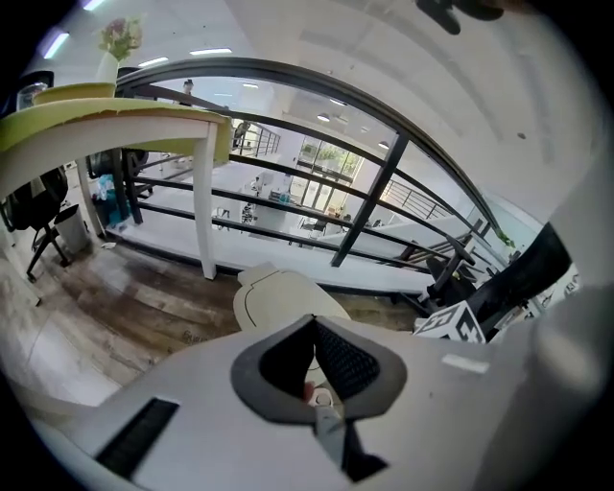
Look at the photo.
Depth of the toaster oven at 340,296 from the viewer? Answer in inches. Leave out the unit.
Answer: Toaster oven not found.
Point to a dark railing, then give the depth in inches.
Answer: 365,206, 27.9 inches
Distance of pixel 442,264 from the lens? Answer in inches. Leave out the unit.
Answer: 28.0
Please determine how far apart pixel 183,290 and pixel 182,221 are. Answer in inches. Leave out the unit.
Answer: 20.5
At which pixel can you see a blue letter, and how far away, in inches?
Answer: Blue letter not found.
